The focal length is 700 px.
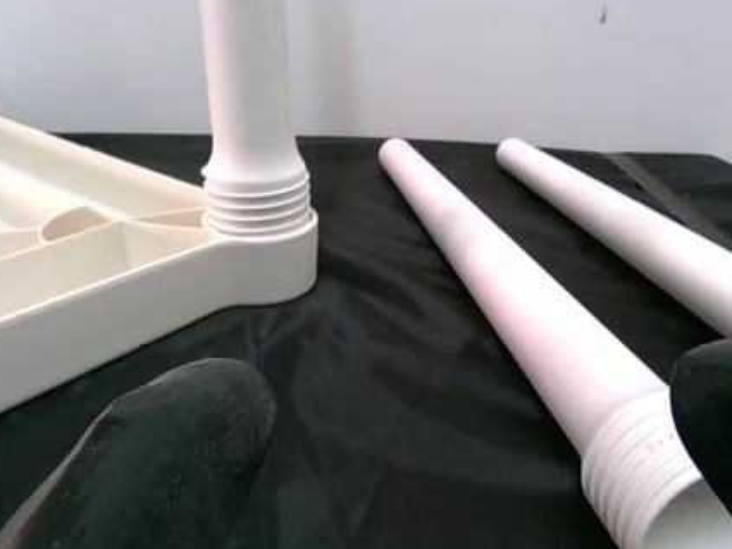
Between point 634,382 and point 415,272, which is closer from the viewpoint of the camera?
point 634,382

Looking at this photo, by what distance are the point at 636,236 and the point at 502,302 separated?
0.10 m

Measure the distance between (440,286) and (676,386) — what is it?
26.4 centimetres

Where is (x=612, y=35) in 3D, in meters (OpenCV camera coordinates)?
(0.193, -0.187, 0.540)

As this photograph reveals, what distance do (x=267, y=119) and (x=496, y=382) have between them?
0.15 metres

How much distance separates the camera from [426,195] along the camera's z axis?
1.359 feet

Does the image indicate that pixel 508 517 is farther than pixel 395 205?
No

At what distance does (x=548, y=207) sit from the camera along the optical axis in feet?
1.51

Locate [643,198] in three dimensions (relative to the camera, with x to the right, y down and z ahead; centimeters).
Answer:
(20.1, -5.5, 49.5)

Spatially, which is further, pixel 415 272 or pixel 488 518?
pixel 415 272

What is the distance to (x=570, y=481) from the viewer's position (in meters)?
0.23

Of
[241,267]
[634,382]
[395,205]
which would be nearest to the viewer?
[634,382]

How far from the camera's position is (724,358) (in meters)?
0.09

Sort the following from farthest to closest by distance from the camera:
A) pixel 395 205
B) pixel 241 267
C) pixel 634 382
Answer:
pixel 395 205 → pixel 241 267 → pixel 634 382

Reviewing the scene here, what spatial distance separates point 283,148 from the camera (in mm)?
317

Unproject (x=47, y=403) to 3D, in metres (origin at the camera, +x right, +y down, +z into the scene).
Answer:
(-0.118, 0.048, 0.267)

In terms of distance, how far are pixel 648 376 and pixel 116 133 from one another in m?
0.47

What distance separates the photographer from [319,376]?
286mm

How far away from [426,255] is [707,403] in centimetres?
31.0

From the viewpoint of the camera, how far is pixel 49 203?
0.42 m

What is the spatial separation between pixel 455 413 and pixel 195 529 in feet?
0.65

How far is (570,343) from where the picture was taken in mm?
243

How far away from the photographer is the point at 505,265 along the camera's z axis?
12.15 inches
